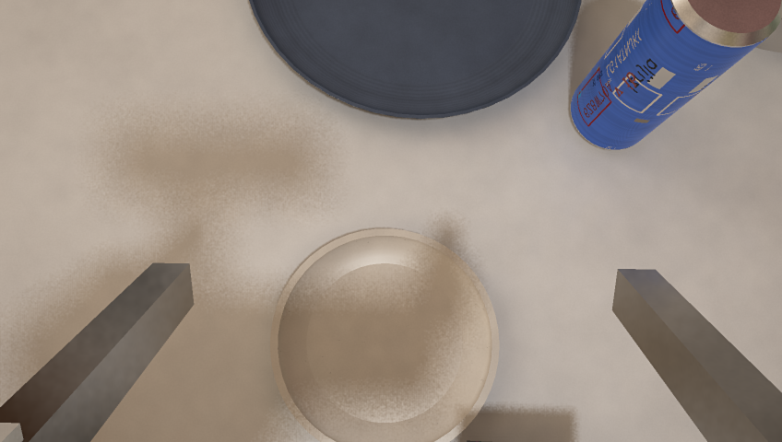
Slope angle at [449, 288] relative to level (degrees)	16 deg
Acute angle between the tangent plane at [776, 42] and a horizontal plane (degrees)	76 deg
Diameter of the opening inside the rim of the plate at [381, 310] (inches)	5 inches
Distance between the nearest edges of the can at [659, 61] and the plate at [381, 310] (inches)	5 inches
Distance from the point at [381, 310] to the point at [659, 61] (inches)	8 inches
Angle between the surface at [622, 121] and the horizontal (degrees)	90 deg
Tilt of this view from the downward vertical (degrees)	15 deg
